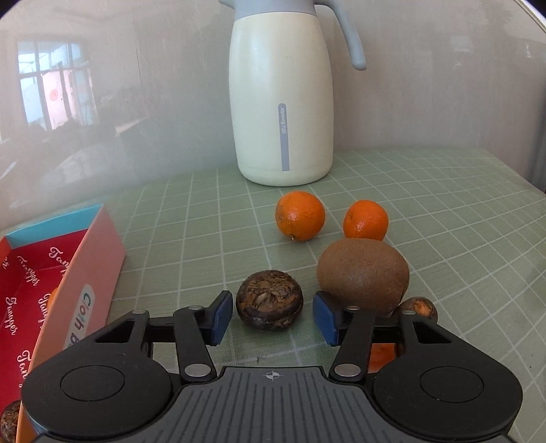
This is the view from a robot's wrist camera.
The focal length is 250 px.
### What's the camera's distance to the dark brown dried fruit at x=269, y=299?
It's 14.3 cm away.

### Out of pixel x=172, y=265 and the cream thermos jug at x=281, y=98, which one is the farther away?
The cream thermos jug at x=281, y=98 is the more distant one.

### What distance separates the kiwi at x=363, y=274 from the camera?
13.5 cm, roughly.

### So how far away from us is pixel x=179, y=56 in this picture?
I'd estimate 28.6 cm.

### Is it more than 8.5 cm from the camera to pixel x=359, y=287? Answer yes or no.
Yes

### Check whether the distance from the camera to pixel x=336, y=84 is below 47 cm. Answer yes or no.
Yes

